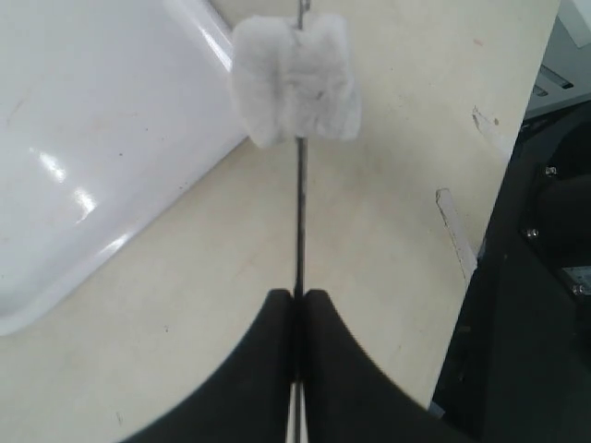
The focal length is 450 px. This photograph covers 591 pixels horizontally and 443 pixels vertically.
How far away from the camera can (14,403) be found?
17.3 centimetres

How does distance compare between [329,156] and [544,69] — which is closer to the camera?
[329,156]

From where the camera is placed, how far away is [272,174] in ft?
0.877

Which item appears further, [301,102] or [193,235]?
[193,235]

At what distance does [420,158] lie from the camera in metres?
0.352

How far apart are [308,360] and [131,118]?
174mm

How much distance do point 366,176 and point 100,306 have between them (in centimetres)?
18.6

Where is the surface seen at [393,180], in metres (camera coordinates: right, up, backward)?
(0.072, 0.015, -0.328)

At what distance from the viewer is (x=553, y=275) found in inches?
14.62

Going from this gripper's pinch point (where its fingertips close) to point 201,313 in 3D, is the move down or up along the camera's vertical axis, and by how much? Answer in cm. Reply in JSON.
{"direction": "down", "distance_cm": 2.3}

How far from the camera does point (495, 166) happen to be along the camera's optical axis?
410 mm

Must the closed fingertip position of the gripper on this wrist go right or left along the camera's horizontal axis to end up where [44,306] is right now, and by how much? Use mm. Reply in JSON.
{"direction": "left", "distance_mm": 99}

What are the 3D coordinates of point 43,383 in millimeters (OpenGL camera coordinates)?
(-98, -71, -180)

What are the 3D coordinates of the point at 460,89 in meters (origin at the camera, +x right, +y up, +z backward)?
(0.148, 0.099, -0.409)

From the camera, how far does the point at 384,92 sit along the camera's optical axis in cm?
34.6

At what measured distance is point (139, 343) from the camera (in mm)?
204

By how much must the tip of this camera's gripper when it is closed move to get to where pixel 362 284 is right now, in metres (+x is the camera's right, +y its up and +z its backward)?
(0.042, -0.021, -0.167)

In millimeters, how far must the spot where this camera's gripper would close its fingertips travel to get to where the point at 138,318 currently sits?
114

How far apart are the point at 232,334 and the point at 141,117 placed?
0.118 meters

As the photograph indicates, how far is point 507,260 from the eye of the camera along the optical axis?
35.1 centimetres

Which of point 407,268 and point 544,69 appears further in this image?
point 544,69

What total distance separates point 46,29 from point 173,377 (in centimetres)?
17.0

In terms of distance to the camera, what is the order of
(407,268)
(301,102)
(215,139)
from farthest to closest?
(407,268) > (215,139) > (301,102)

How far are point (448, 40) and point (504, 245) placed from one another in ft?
0.630

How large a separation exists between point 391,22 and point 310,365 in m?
0.345

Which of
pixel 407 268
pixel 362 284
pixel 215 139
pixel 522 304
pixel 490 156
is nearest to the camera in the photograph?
pixel 215 139

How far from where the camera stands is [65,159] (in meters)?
0.203
